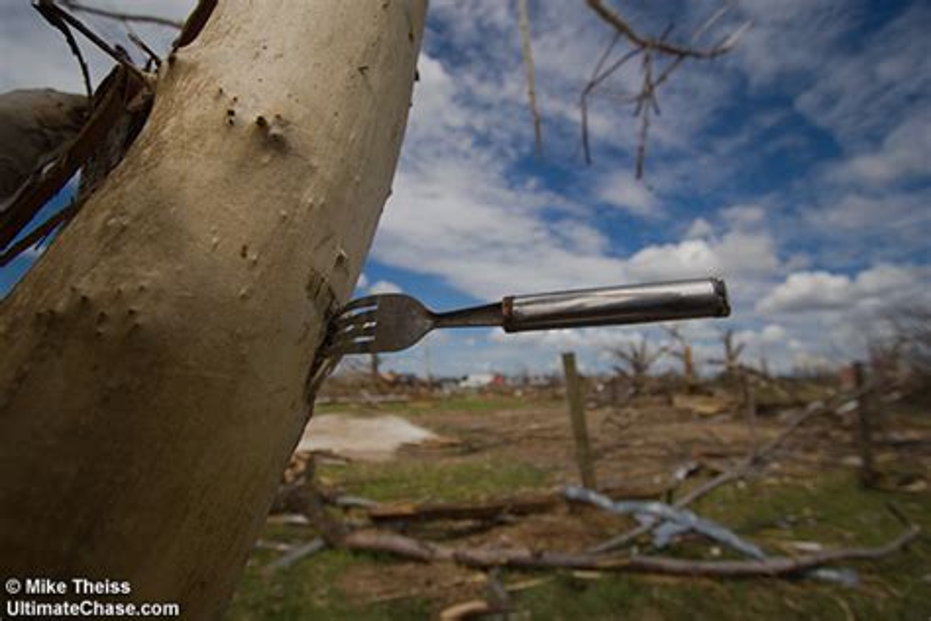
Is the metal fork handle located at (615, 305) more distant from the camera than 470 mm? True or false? false
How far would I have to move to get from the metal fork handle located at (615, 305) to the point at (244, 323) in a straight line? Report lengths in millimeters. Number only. 151
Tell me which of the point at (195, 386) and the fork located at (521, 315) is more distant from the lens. fork located at (521, 315)
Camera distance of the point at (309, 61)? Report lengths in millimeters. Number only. 229
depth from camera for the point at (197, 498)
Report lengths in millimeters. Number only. 191
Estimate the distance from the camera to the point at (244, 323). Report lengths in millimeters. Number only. 197
